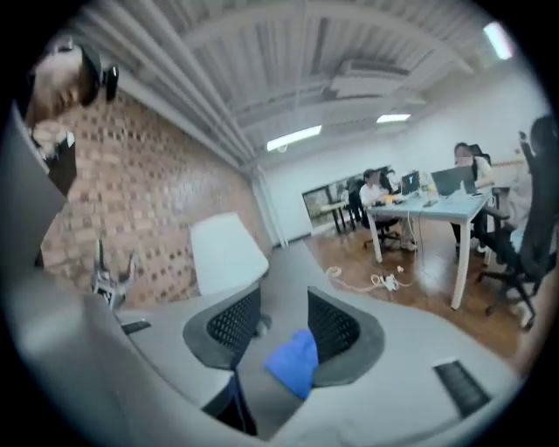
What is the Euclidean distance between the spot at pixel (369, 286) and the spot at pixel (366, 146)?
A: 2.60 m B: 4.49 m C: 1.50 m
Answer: B: 4.49 m
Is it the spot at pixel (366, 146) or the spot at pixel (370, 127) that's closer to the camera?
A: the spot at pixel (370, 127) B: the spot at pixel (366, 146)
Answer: A: the spot at pixel (370, 127)
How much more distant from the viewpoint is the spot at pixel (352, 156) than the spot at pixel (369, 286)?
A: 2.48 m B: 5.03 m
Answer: A: 2.48 m
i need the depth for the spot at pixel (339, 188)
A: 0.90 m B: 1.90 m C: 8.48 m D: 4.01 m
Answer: D: 4.01 m
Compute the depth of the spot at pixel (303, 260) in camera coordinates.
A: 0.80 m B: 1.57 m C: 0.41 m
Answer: A: 0.80 m
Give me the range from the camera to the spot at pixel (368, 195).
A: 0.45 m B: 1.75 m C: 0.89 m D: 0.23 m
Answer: B: 1.75 m
